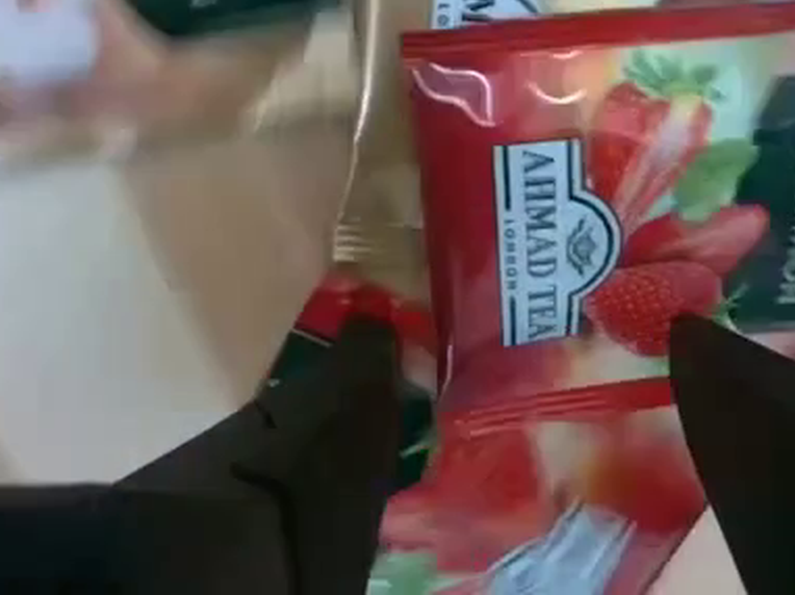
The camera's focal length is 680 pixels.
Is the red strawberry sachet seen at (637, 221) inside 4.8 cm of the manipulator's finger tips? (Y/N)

Y

